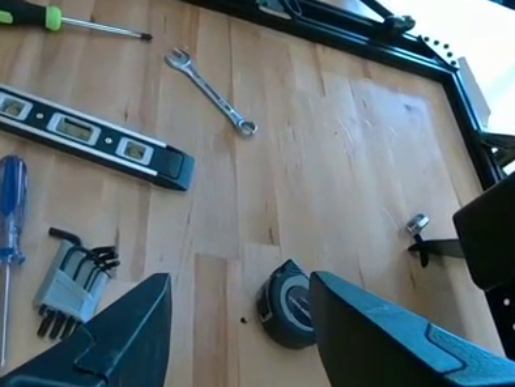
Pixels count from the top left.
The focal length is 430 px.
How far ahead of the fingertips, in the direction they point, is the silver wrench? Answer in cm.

about 40.3 centimetres

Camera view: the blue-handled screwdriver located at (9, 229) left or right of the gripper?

left

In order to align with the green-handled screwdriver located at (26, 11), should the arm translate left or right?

left

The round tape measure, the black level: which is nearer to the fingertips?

the round tape measure

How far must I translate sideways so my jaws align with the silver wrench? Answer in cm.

0.5 centimetres left

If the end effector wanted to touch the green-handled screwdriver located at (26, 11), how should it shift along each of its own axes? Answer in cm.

19.2 centimetres left, then 10.1 centimetres up, then 37.8 centimetres forward

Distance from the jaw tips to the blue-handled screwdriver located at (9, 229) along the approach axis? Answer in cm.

about 19.8 centimetres

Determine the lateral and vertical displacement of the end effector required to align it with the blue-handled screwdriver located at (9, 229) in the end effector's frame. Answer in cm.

15.7 centimetres left, then 6.5 centimetres down

